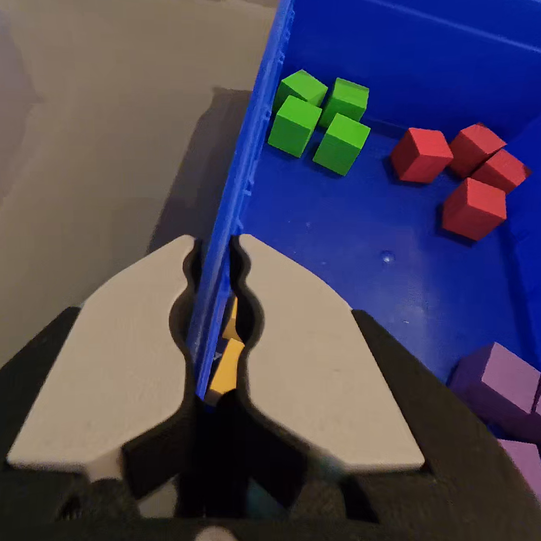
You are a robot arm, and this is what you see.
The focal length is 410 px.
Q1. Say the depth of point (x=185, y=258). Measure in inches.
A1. 4.4 inches.

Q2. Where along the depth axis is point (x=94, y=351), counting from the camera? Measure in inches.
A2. 3.1 inches.

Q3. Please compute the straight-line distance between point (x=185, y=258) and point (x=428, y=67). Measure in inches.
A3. 10.6 inches.

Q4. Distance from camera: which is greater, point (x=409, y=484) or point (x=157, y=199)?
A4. Point (x=157, y=199).

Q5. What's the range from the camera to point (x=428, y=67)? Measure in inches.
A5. 12.0 inches.

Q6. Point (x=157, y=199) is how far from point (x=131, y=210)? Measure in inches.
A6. 0.7 inches.

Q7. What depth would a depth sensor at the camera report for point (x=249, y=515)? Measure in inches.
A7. 6.9 inches.

